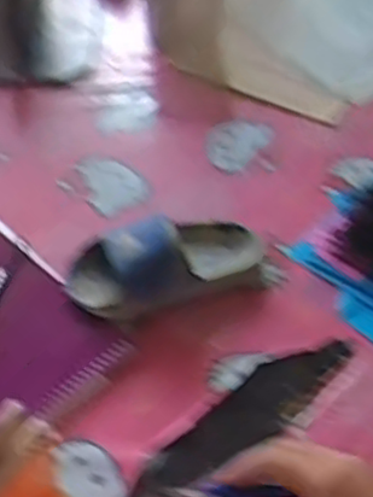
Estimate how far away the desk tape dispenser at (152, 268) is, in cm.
69.2
